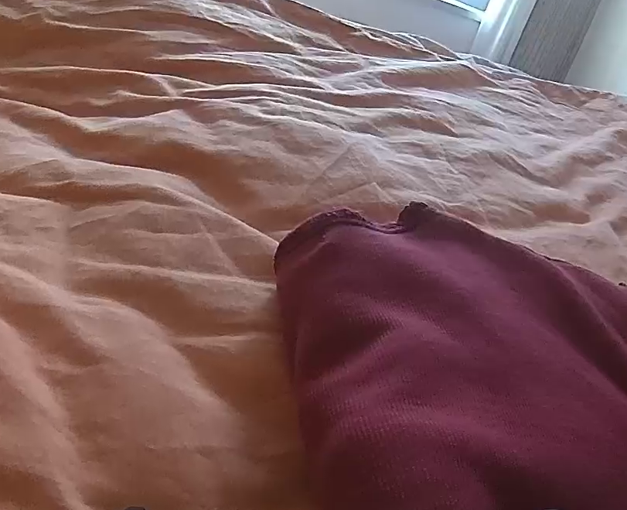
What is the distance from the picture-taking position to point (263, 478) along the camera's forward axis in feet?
0.53

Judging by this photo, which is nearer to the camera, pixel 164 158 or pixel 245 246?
pixel 245 246

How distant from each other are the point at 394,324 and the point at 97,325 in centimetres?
10.3

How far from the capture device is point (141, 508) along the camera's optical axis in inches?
5.10

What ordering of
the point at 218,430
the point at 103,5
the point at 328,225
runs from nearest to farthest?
the point at 218,430
the point at 328,225
the point at 103,5

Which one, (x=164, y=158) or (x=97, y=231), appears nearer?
(x=97, y=231)

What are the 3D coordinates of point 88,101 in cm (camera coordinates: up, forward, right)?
(10.7, 35.9, -14.8)

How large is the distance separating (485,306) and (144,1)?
433 millimetres

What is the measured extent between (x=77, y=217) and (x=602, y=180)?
498 mm

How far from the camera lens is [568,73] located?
105.39 inches

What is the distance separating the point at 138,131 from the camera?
0.32 metres

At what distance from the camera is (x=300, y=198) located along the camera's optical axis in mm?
306

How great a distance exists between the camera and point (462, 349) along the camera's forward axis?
169 millimetres

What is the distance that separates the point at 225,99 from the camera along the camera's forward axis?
0.38 meters

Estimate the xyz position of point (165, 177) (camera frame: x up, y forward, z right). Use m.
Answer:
(0.041, 0.289, -0.074)

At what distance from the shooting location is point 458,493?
124 mm

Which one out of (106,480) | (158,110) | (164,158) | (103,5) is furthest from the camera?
(103,5)

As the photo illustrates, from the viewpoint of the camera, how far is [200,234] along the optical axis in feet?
0.84

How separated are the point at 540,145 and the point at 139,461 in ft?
1.75

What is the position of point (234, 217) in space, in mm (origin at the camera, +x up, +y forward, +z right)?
(19, 281, -38)

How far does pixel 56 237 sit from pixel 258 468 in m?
0.14

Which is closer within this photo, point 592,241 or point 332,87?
point 592,241

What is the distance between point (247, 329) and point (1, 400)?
95mm
